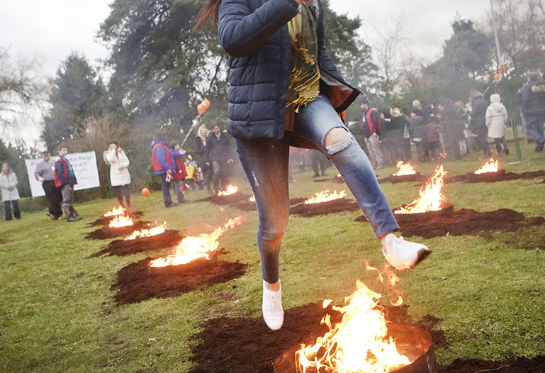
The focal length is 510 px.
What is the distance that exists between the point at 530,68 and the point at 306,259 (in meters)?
13.8

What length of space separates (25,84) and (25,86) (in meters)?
0.16

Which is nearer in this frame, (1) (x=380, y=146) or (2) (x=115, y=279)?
(2) (x=115, y=279)

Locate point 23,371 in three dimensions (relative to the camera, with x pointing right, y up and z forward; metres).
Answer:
(-1.75, -1.29, 3.67)

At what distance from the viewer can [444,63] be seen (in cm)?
4064

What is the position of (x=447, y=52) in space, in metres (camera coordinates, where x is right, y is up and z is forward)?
(14.84, 11.42, 43.18)

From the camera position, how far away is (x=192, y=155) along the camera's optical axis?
87.8 feet

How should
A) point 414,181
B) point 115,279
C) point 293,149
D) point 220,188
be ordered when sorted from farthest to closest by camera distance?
point 293,149
point 220,188
point 414,181
point 115,279

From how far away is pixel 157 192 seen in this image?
23.3 meters

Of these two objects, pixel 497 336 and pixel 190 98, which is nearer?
pixel 497 336

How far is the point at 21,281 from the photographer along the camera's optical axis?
7.21 metres

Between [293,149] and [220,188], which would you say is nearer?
[220,188]

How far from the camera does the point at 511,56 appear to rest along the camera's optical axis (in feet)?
122

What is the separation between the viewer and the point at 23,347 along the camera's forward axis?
4.22 metres

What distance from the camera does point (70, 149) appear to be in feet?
98.8

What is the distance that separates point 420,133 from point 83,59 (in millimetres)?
34399

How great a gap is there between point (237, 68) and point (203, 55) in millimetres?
24930

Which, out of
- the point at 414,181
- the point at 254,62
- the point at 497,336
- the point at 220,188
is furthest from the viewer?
the point at 220,188

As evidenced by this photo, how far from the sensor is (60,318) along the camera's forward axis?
496cm

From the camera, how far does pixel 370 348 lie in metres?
2.49

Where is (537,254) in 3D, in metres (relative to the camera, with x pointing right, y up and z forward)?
(2.26, -0.58, 4.49)

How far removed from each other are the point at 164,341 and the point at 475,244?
125 inches

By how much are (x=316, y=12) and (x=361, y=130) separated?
18.6 m
